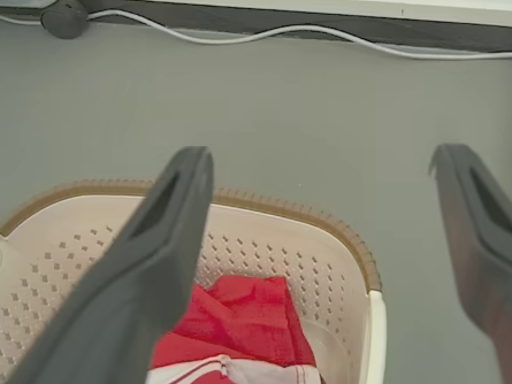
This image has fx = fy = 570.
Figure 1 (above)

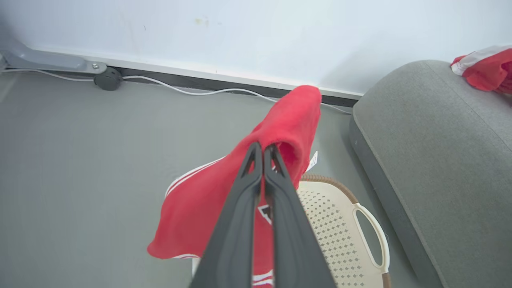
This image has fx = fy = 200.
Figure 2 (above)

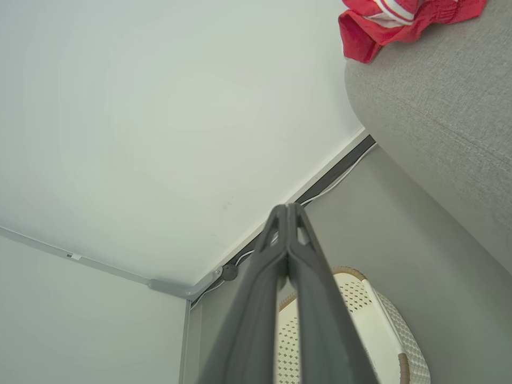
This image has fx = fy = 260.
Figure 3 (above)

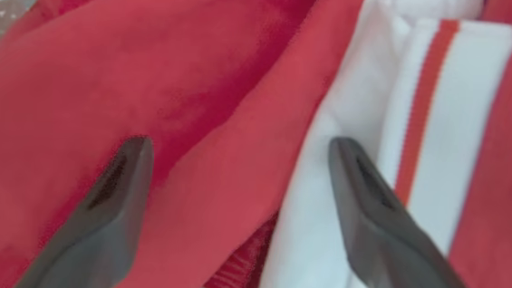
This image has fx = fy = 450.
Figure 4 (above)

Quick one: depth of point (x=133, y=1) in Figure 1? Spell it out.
twenty-seven inches
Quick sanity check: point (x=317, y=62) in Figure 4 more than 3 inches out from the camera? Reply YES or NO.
YES
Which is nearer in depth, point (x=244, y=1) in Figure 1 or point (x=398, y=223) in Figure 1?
point (x=398, y=223) in Figure 1
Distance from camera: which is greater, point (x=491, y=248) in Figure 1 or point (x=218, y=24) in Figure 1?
point (x=218, y=24) in Figure 1
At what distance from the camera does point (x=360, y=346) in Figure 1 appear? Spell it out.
fourteen inches
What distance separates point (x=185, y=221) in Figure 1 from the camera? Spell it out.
four inches
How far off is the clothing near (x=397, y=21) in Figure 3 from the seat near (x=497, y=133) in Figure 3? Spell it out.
five inches
